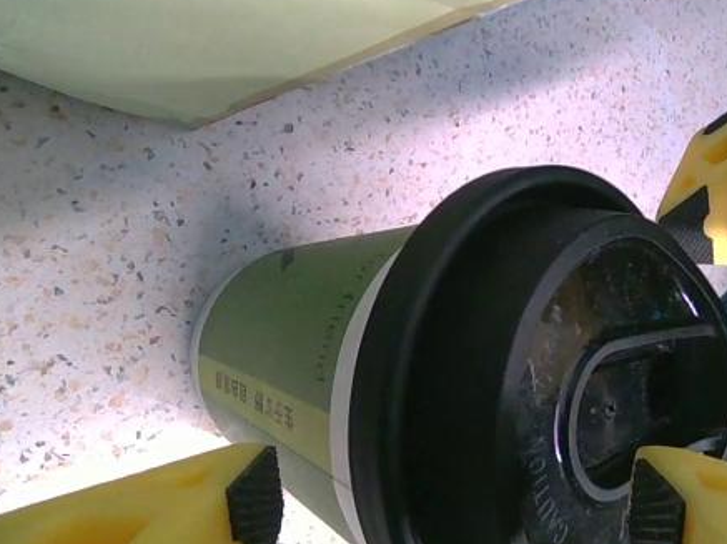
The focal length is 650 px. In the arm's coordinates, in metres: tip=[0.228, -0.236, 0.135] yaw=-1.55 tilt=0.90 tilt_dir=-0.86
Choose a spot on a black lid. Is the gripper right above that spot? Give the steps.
Black lid: pixel (566, 341)
Where the gripper would land: (446, 476)
Error right in the image ≈ 0.020 m
Error up in the image ≈ 0.019 m
Image right, in the arm's axes = (cos(yaw), sin(yaw)) = (cos(-1.55), sin(-1.55)) = (0.021, -1.000)
Image up, in the arm's axes = (-sin(yaw), cos(yaw)) = (1.000, 0.021)
Move = error right × image right + error up × image up = 0.020 × (0.021, -1.000) + 0.019 × (1.000, 0.021) = (0.019, -0.020) m
New position = tip + move = (0.228, -0.236) + (0.019, -0.020) = (0.247, -0.256) m
Length of the move = √(0.019² + (-0.020)²) = 0.028 m
Lined up (within 0.02 m)? 0.028 ≥ 0.02, so no
